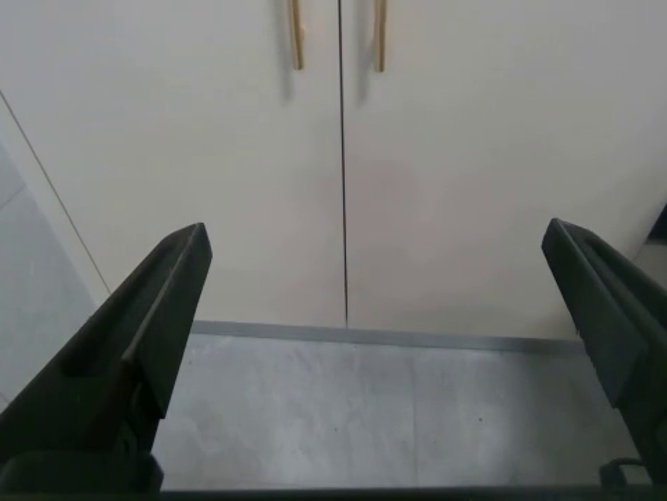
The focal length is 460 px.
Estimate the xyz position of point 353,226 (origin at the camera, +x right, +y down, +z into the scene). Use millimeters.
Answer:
(31, -35, 652)

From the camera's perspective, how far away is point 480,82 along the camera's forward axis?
19.18 inches

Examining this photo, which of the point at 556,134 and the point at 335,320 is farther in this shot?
the point at 335,320

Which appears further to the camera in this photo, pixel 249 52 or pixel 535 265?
pixel 535 265

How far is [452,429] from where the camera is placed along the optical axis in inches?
31.42

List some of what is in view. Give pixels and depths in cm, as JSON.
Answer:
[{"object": "double cabinet doors", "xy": [348, 153], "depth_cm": 56.8}]

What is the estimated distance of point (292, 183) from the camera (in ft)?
1.993

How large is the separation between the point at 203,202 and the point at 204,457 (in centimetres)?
45.1

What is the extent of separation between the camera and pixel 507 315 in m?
0.763

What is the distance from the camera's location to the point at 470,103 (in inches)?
19.87

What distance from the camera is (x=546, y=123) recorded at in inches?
20.12

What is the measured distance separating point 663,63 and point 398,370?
0.656 metres

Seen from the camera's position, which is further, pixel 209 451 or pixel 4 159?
pixel 209 451

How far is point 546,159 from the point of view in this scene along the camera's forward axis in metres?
0.544

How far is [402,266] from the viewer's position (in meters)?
0.701

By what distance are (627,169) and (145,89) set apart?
58.9cm

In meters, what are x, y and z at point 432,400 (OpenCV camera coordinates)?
(0.189, 0.281, 0.841)

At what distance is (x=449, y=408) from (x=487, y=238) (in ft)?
1.182
